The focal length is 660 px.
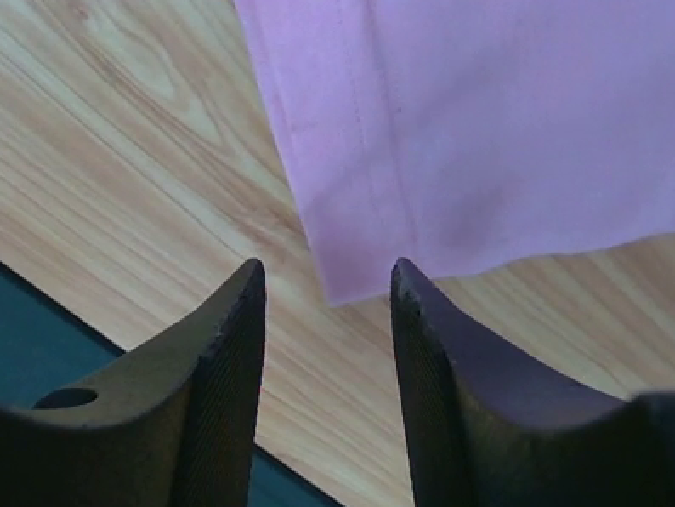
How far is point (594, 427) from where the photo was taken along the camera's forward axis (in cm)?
4.2

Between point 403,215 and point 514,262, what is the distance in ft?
0.10

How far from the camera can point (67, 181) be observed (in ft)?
0.54

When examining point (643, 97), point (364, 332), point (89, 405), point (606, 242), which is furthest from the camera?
point (364, 332)

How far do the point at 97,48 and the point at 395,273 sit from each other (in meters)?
0.09

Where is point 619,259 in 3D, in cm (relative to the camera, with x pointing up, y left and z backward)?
(-0.1, -7.0, -16.3)

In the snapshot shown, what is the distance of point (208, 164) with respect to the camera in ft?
0.52

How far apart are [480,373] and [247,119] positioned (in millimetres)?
88

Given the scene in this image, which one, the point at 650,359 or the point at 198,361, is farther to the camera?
the point at 650,359

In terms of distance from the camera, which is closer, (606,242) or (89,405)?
(89,405)

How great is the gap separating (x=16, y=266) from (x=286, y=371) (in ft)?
0.26

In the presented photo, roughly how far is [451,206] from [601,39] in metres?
0.05

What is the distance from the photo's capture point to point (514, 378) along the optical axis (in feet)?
0.28

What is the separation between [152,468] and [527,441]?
34 mm

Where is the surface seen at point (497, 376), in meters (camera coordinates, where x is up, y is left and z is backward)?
(-0.016, -0.020, -0.086)

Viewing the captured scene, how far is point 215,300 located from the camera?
0.12 m

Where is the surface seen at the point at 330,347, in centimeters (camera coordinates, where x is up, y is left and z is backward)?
(-2.6, 0.2, -18.7)

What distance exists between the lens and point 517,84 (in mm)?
138

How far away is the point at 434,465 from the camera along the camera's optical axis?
0.10 metres

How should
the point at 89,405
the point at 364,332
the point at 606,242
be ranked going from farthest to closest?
the point at 364,332 > the point at 606,242 > the point at 89,405

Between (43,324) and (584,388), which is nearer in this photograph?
(584,388)

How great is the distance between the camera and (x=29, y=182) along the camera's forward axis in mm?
165

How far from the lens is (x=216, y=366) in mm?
93
